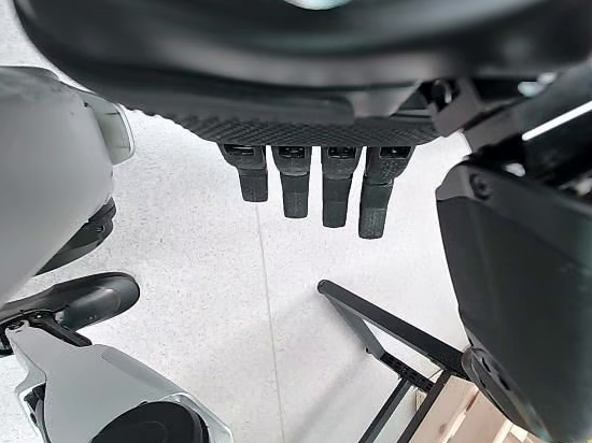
From the viewpoint of this shot, is the spot at column 34, row 395 under 0.15 m away? Yes or no?

no

From the viewpoint of this shot, is the spot at column 209, row 284 under 1 m away? Yes or no?

yes

From the viewpoint of this shot, is the spot at column 146, row 169 under 0.3 m away? Yes or no?

no

From the viewpoint of this shot, is the spot at column 501, row 425 under 0.2 m away? Yes or no?

no

